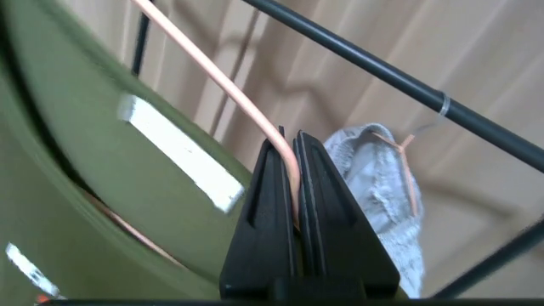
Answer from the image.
> How do the point at (x=220, y=99) and the point at (x=484, y=237) compare, which is closer to the camera?
point at (x=484, y=237)
> Give an estimate of the distance between the point at (x=346, y=81) and the point at (x=443, y=217). (in m) Leave out the unit.
0.344
> Is the camera more than 1.1 m away from the point at (x=346, y=81)? (yes/no)
No.
> Work out which of the point at (x=412, y=240) and the point at (x=480, y=178) is closer to the camera.
point at (x=412, y=240)
> Which is closer to where the photo was taken from, the point at (x=443, y=217) or the point at (x=212, y=101)?
point at (x=443, y=217)
> How distant is the point at (x=480, y=178) from the point at (x=212, y=101) (m)? Leave out the unit.
0.609
